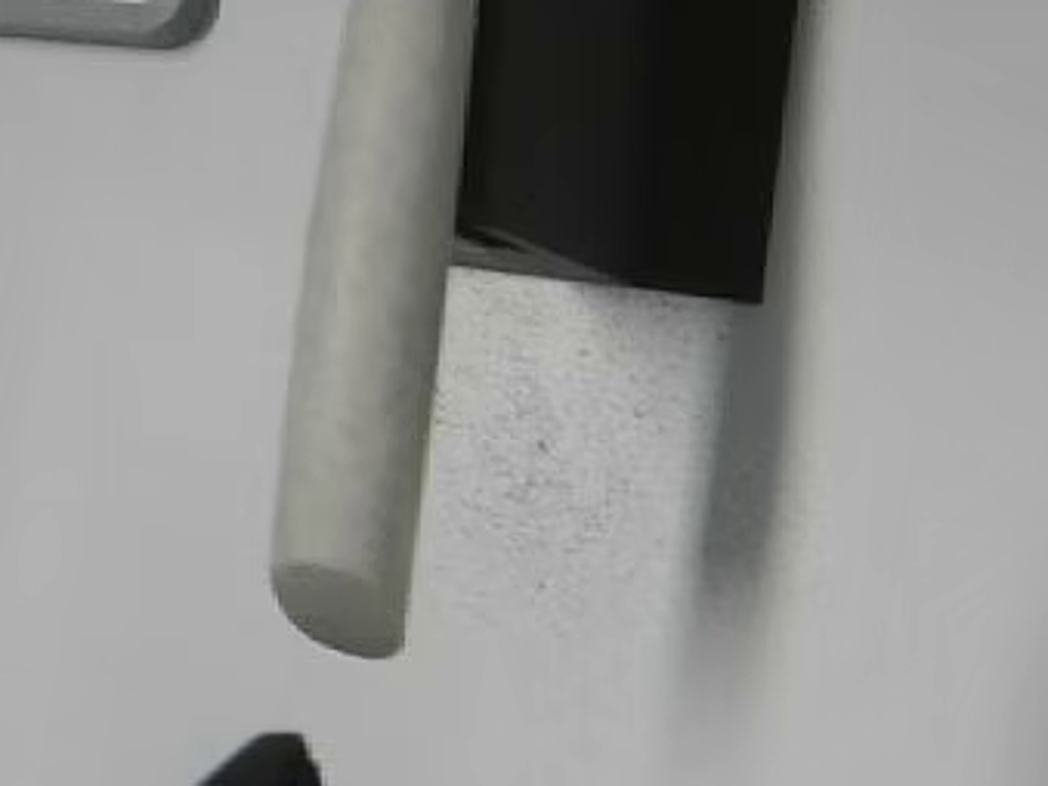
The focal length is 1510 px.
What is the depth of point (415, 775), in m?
0.366
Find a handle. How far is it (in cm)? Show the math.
Location: (363, 249)
Edge pixels: (309, 238), (453, 256)
Size in pixels = √((453 - 309)² + (256 - 238)²) = 145 px
True size ≈ 2.0 cm
Distance = focal length · true size / size in pixels = 1510 · 2.0 / 145 = 20.8 cm
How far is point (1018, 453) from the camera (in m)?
0.341
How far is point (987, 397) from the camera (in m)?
0.341
